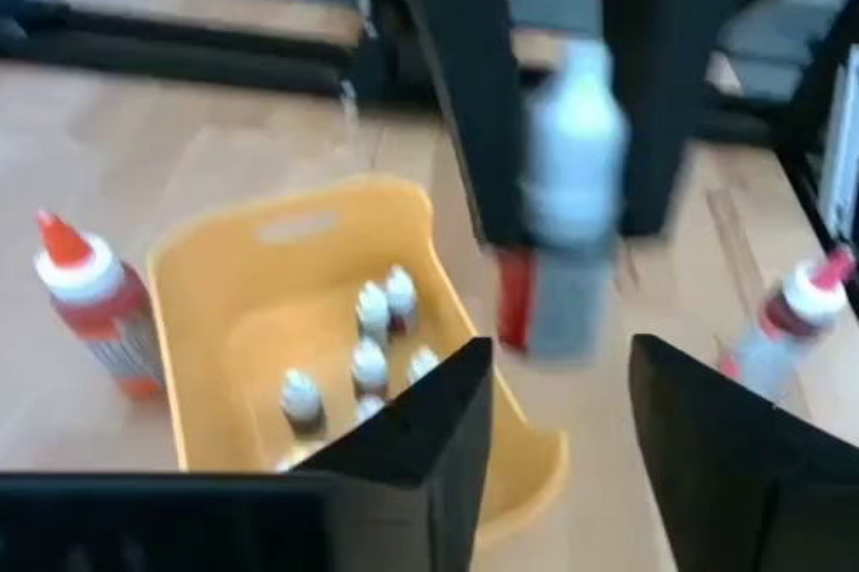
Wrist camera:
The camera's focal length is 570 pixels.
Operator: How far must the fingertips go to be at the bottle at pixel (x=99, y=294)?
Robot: The gap is 23.7 centimeters.
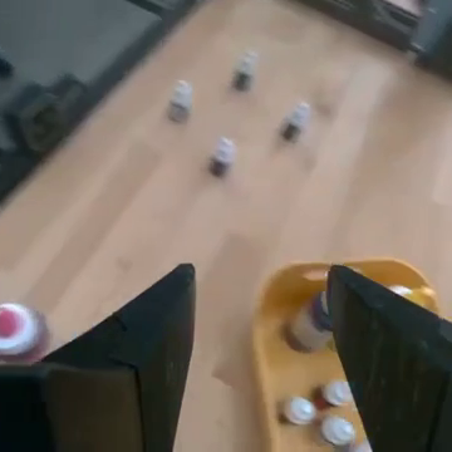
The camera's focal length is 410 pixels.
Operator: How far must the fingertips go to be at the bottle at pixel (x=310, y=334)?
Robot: The gap is 22.7 centimeters.
